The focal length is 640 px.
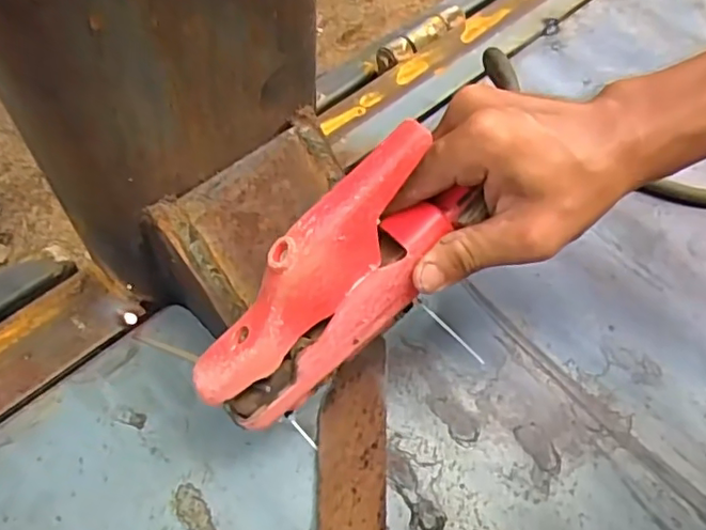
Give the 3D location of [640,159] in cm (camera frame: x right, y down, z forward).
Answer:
(13.3, -4.9, 29.6)

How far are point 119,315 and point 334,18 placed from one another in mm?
2597

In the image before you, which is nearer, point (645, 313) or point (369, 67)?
point (645, 313)

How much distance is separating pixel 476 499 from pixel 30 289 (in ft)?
1.12

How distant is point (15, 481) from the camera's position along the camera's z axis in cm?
33.9

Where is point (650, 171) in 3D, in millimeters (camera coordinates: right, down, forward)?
(139, -44, 300)

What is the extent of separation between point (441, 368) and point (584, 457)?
0.09m

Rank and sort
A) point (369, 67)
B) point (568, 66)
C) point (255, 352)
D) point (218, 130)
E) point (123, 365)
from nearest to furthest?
point (255, 352) < point (218, 130) < point (123, 365) < point (568, 66) < point (369, 67)

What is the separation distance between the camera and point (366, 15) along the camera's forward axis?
2777 millimetres

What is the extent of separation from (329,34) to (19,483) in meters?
2.61

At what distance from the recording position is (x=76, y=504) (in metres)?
0.34

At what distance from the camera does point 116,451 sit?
13.85 inches

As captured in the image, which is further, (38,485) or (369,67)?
(369,67)

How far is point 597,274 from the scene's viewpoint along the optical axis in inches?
16.74

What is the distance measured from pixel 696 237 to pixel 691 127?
18.0 centimetres

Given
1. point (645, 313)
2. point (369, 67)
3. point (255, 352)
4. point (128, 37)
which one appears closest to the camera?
point (128, 37)

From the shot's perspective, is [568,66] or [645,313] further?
[568,66]

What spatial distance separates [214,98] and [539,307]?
23.9cm

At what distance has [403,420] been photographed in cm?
36.9

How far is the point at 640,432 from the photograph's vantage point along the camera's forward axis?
373 mm

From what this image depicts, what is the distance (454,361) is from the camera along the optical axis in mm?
389

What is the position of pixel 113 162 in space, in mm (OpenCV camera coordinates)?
(-107, -45, 286)

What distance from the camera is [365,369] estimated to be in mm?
363
